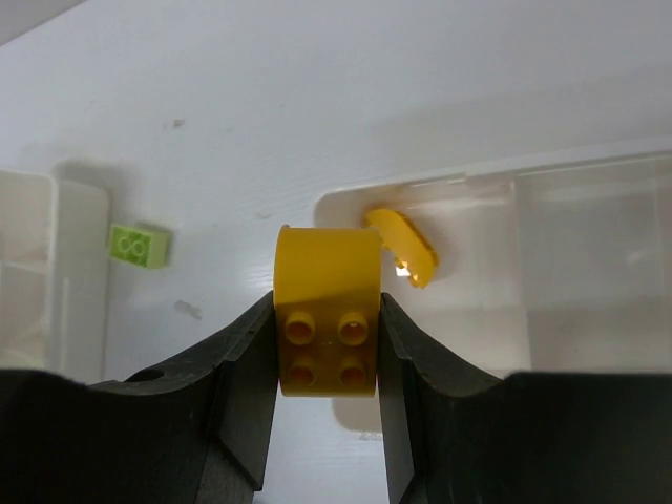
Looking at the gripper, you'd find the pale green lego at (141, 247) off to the left in this shot.
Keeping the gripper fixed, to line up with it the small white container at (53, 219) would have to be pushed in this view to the right.
